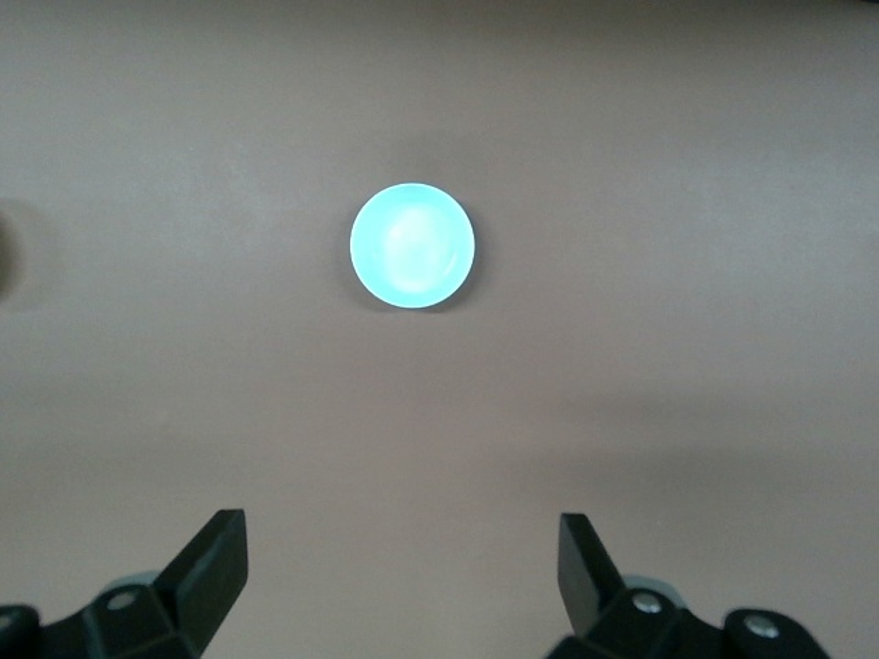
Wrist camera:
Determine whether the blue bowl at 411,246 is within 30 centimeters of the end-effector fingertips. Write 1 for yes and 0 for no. 0
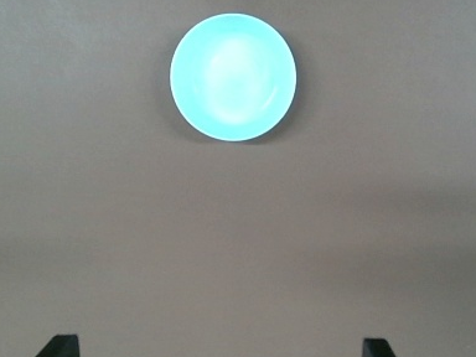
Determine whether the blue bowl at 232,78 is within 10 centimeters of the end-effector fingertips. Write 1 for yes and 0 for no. 0
